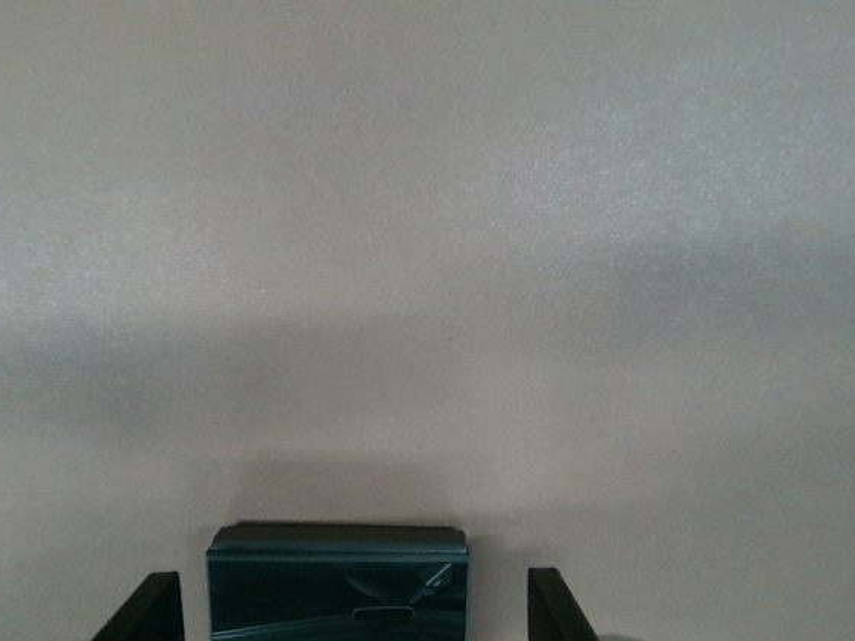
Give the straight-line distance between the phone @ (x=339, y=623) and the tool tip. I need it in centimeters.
1.2 centimeters
